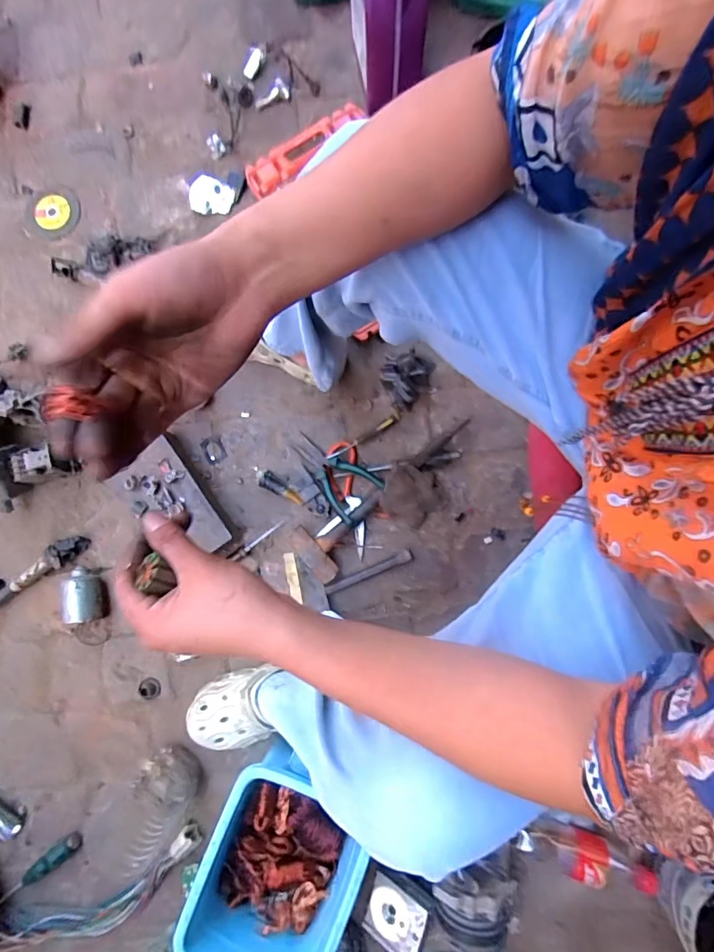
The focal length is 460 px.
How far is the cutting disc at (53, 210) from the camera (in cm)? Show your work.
Opposite edges: (26, 213), (80, 213)
True size across the line of sight ~ 10.0 cm
Size in the image = 80 - 26 = 54 px
Distance from the camera = focal length * true size / size in the image = 460 * 10.0 / 54 = 85.2 cm
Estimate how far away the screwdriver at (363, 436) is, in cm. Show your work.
Opposite edges: (326, 456), (400, 417)
True size across the line of sight ~ 14.5 cm
Size in the image = sqrt((400 - 326)**2 + (456 - 417)**2) = 84 px
Distance from the camera = focal length * true size / size in the image = 460 * 14.5 / 84 = 79.4 cm
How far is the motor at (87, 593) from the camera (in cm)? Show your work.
Opposite edges: (81, 566), (81, 625)
True size across the line of sight ~ 9.8 cm
Size in the image = 625 - 566 = 59 px
Distance from the camera = focal length * true size / size in the image = 460 * 9.8 / 59 = 76.4 cm
